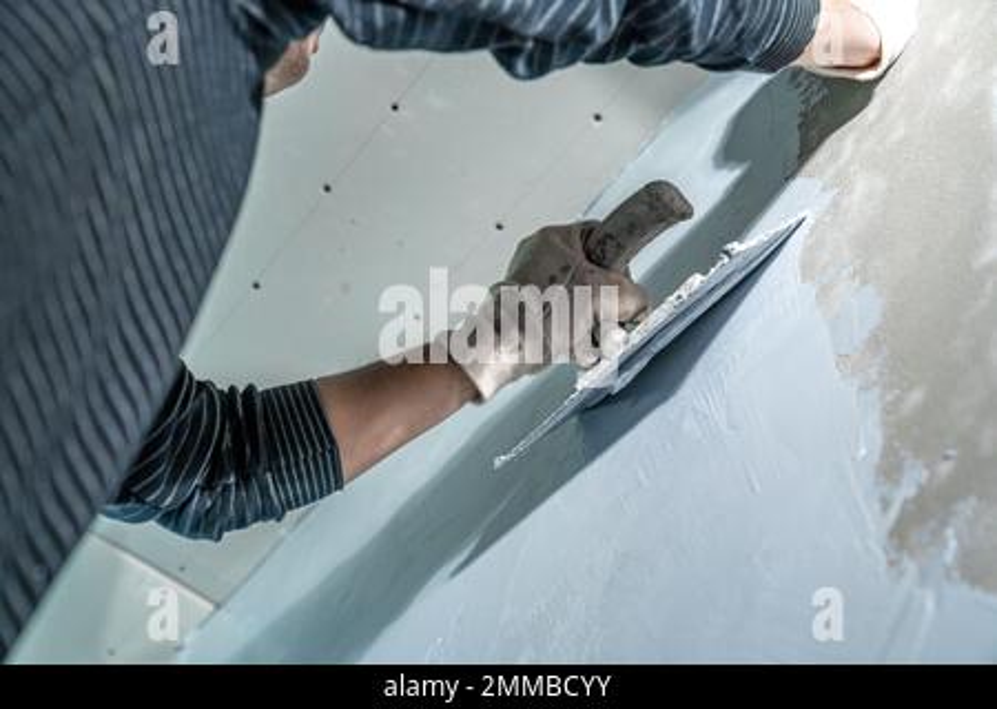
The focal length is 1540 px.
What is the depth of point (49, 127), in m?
0.745
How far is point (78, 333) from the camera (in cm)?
74.0
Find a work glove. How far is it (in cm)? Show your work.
Position in the image: (566, 293)
Opposite edges: (470, 377), (681, 193)
Span in pixels = sqrt((681 - 470)**2 + (377 - 193)**2) = 280 px
Real span ~ 19.7 cm
Depth = focal length * real span / span in pixels = 1540 * 19.7 / 280 = 108.3 cm
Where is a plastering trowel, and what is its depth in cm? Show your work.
Position in the image: (663, 313)
Opposite edges: (497, 468), (803, 216)
Span in pixels = sqrt((803 - 497)**2 + (468 - 216)**2) = 396 px
Real span ~ 25.0 cm
Depth = focal length * real span / span in pixels = 1540 * 25.0 / 396 = 97.2 cm
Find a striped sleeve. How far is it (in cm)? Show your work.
Position in the image: (229, 459)
Opposite edges: (107, 506), (331, 433)
Span in pixels = sqrt((331 - 107)**2 + (506 - 433)**2) = 236 px
Real span ~ 16.5 cm
Depth = focal length * real span / span in pixels = 1540 * 16.5 / 236 = 107.7 cm
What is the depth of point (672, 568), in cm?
91.3
